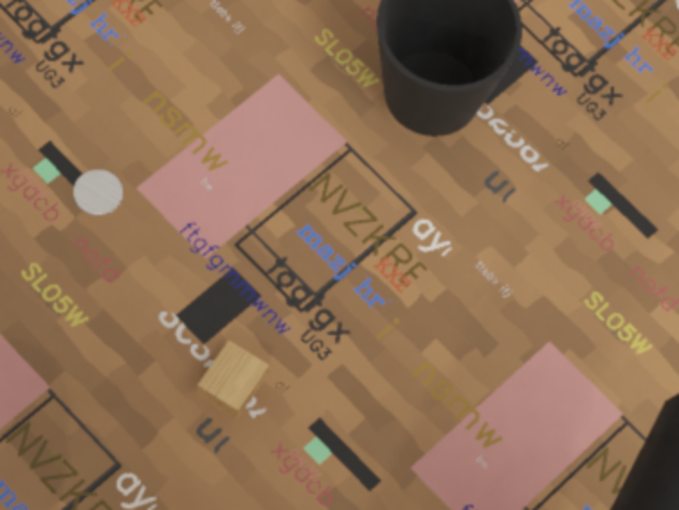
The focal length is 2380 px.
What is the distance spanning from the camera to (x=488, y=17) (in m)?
1.218

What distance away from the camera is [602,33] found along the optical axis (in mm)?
1278

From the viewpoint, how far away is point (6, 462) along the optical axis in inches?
45.69

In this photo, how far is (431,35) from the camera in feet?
4.098

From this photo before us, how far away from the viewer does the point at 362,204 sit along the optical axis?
122.8cm

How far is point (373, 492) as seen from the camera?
116.9 cm

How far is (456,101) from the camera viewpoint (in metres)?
1.190
